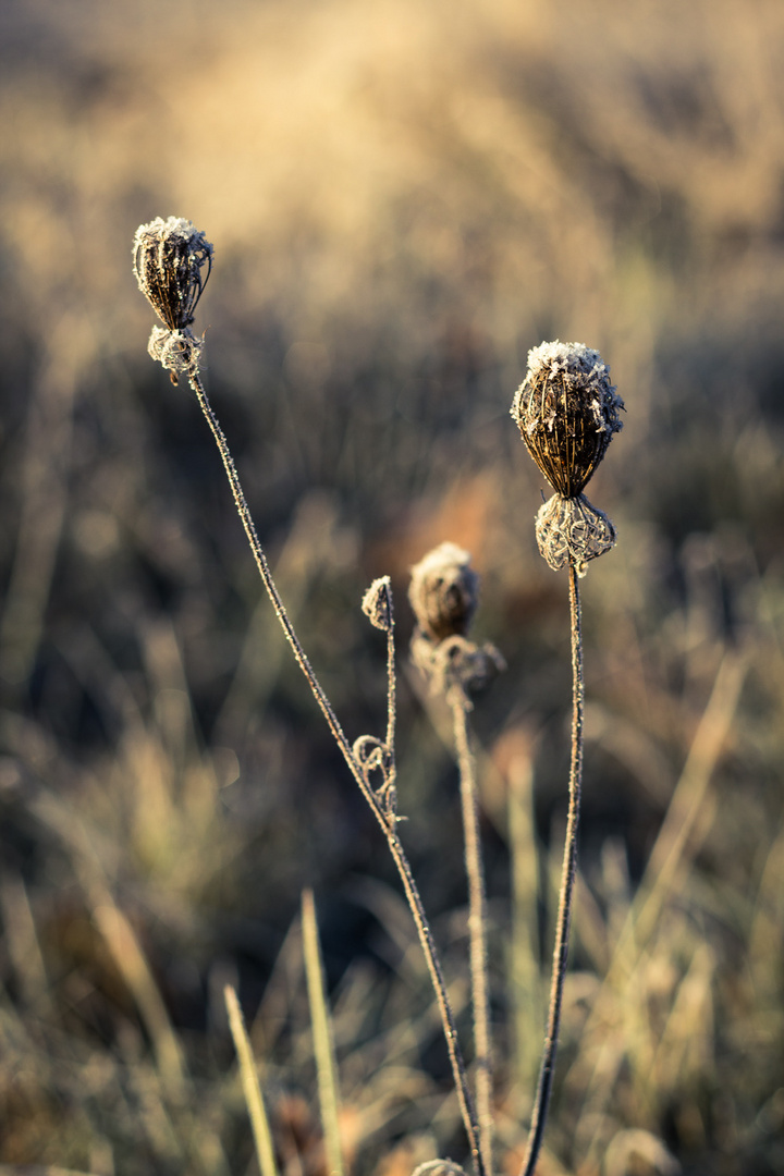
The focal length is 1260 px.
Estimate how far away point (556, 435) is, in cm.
26.7
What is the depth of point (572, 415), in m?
0.265
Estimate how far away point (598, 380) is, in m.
0.265
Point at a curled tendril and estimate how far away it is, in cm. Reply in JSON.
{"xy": [382, 764], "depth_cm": 31.6}
